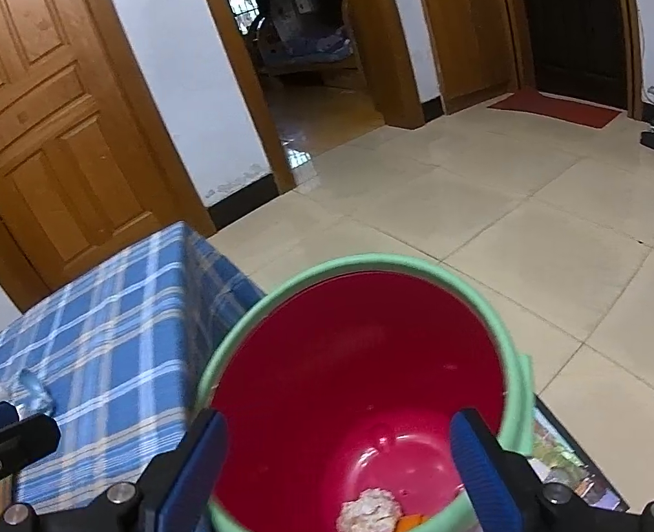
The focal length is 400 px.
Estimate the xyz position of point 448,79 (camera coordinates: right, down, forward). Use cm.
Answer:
(71.8, -115.0, 214.8)

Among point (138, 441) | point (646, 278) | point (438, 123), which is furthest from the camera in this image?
point (438, 123)

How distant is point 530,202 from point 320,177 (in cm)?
101.6

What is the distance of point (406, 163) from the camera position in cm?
180.5

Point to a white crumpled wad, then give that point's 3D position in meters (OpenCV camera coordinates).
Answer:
(369, 514), at (0.045, 0.259, 0.356)

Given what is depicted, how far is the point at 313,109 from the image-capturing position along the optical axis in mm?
3218

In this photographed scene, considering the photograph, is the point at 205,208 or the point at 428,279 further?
the point at 205,208

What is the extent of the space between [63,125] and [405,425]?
71.24 inches

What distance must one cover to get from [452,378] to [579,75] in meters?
2.616

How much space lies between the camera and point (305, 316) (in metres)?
0.355

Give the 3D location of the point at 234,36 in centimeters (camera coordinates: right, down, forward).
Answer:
(-39.7, -99.5, 147.2)

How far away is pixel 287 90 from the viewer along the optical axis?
4.548 metres

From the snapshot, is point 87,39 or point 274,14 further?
point 274,14

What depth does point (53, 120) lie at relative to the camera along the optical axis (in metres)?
1.380

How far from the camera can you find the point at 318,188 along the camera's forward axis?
6.047ft

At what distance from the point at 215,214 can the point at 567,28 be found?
94.96 inches

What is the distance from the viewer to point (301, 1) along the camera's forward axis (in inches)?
150.70

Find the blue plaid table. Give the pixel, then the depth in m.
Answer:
(110, 329), 0.348 m

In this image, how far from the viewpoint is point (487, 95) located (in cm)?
233.8
